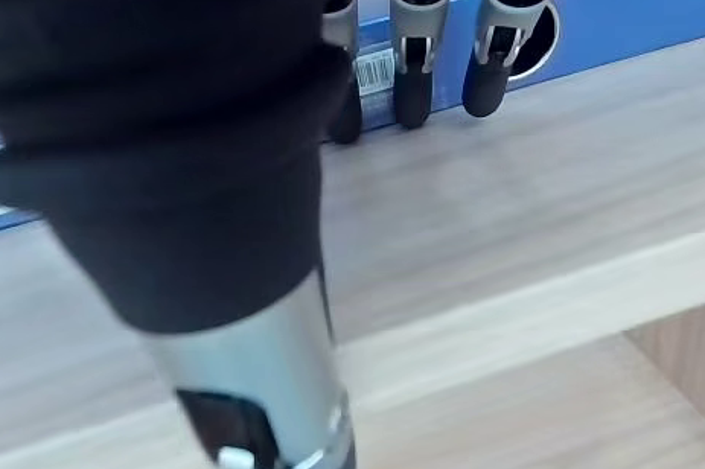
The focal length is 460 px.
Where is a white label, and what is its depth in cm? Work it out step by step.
Location: (373, 67)
Edge pixels: (372, 54), (379, 91)
Apparent size = √((379 - 372)² + (91 - 54)²) = 38 px
Real size ≈ 1.4 cm
Distance from the camera = focal length × real size / apparent size = 460 × 1.4 / 38 = 16.9 cm
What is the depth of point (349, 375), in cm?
10.7
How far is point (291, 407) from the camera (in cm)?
7.0
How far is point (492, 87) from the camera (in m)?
0.16
